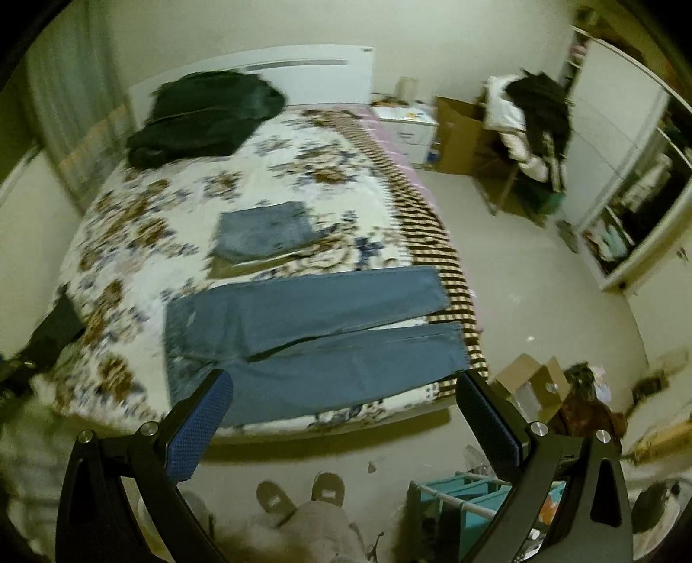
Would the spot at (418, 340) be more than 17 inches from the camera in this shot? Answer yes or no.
yes
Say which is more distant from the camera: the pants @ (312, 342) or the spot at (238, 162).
the spot at (238, 162)
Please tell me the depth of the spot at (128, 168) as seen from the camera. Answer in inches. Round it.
42 inches
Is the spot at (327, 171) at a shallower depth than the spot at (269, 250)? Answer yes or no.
no
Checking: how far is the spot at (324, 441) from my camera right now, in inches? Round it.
37 inches
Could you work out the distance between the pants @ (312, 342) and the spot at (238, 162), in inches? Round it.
34 inches
